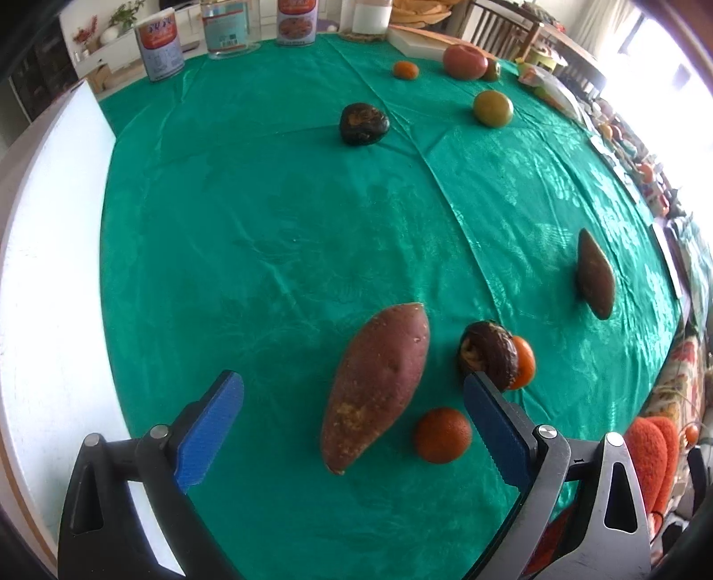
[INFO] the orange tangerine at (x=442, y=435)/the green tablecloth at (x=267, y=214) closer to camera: the orange tangerine
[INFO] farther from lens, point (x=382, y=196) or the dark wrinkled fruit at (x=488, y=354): point (x=382, y=196)
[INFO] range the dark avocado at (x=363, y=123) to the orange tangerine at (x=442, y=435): 0.221 metres
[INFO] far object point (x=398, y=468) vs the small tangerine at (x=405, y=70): the small tangerine at (x=405, y=70)
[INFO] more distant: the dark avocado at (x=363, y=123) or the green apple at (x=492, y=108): the green apple
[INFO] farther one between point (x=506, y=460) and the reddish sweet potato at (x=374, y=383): the reddish sweet potato at (x=374, y=383)
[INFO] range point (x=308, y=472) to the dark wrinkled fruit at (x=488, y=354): 0.115 metres
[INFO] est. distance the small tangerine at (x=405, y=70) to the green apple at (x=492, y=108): 0.118 metres
